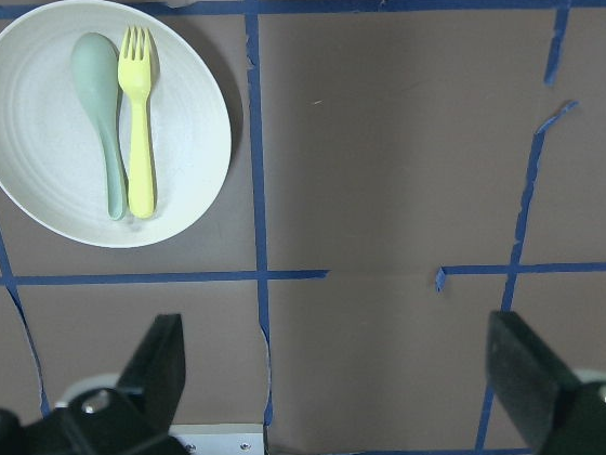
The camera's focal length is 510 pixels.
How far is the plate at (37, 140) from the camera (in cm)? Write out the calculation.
Physical size ~ 20.1 cm
Edge pixels: (6, 28), (197, 219)
Size in pixels = sqrt((197 - 6)**2 + (219 - 28)**2) = 270 px
Distance from the camera = focal length * physical size / size in pixels = 510 * 20.1 / 270 = 38.0 cm
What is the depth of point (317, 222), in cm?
45.7
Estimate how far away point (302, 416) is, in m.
0.55
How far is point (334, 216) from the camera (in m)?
0.45
